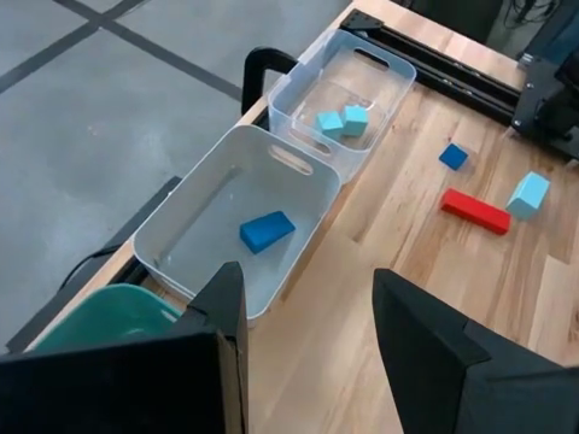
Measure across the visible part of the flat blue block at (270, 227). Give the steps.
Real size ≈ 6.1 cm
Opposite edges: (242, 242), (288, 219)
Apparent size = sqrt((288 - 242)^2 + (242 - 219)^2) = 51 px
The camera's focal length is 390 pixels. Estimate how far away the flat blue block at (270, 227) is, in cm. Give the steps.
Depth = focal length * real size / apparent size = 390 * 6.1 / 51 = 46.6 cm
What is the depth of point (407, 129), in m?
0.585
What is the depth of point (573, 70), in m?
0.515
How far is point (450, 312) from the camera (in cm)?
7.8
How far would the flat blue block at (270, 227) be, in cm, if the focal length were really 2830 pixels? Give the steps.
Depth = focal length * real size / apparent size = 2830 * 6.1 / 51 = 338.5 cm
